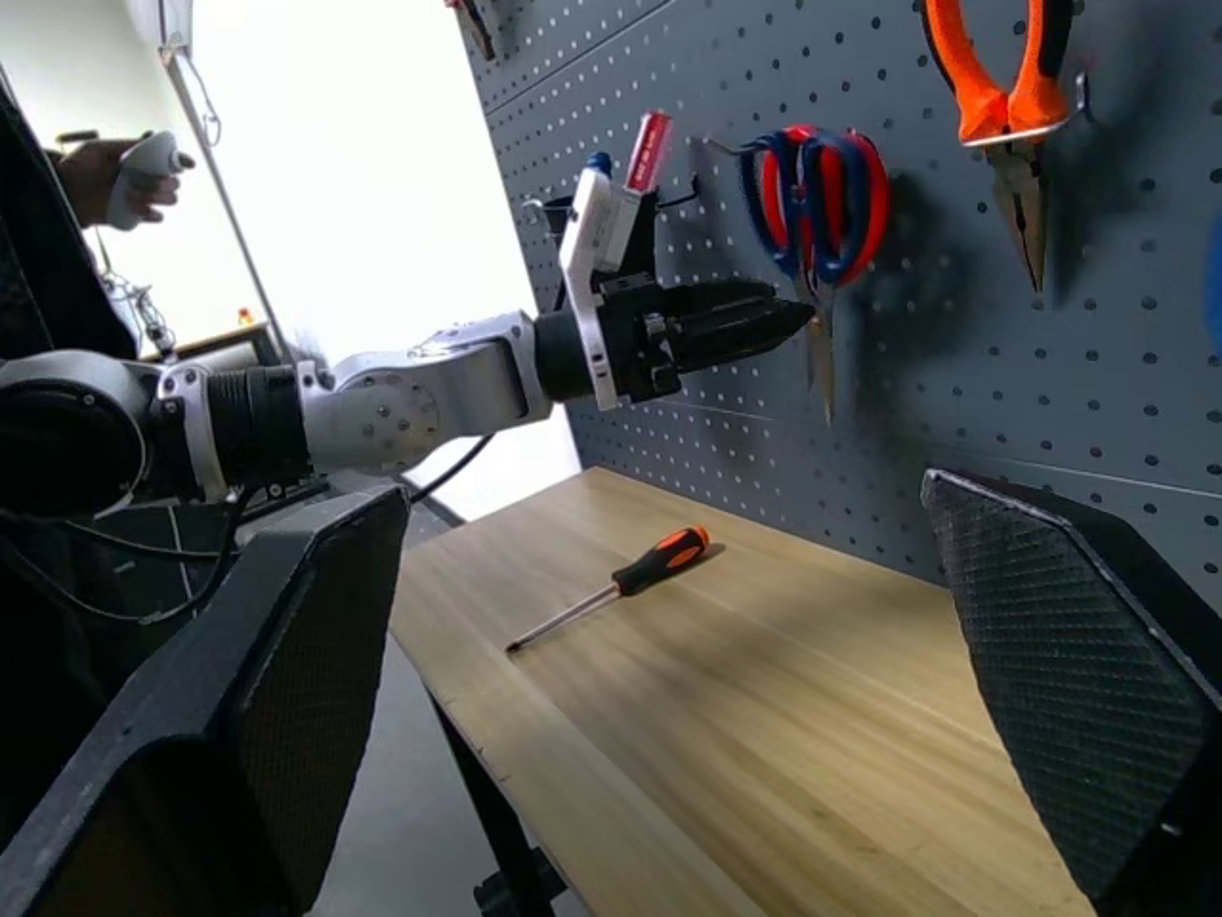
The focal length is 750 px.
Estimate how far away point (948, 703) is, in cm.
38.4
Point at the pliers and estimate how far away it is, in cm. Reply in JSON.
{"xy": [1003, 123], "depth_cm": 29.8}
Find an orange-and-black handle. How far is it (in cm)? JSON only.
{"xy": [676, 553], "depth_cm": 59.7}
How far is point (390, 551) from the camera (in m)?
0.096
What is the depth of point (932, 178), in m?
0.369
